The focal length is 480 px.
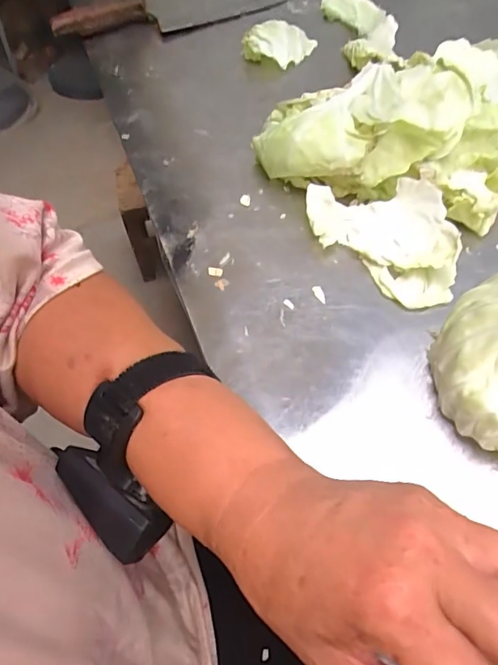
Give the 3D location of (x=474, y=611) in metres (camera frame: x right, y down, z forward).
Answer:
(0.074, 0.092, 0.159)

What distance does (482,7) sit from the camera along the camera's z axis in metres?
0.59

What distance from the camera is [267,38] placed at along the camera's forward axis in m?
0.52

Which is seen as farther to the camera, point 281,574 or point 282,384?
point 282,384

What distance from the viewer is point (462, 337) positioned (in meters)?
0.26

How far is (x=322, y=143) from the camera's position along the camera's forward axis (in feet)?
1.20

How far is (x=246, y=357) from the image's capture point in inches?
12.02

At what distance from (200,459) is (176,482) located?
0.055 feet

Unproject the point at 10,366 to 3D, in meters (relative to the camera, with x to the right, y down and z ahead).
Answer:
(-0.140, 0.020, 0.281)

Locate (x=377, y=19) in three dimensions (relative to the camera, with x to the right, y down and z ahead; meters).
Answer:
(0.156, -0.377, 0.582)

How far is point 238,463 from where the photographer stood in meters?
0.22

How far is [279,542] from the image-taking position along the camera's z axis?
0.19m

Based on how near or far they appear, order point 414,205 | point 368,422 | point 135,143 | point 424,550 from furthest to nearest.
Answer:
point 135,143 → point 414,205 → point 368,422 → point 424,550

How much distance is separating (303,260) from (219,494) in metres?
0.19

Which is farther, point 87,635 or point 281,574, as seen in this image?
point 87,635

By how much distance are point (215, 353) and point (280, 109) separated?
247mm

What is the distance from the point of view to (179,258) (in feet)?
1.19

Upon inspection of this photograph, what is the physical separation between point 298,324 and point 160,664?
259mm

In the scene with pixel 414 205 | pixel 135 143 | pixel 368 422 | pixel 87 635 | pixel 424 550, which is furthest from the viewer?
pixel 135 143

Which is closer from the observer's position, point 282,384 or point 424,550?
point 424,550

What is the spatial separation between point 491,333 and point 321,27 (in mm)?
549

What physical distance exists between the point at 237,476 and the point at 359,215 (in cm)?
22.8

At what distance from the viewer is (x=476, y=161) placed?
0.38 meters
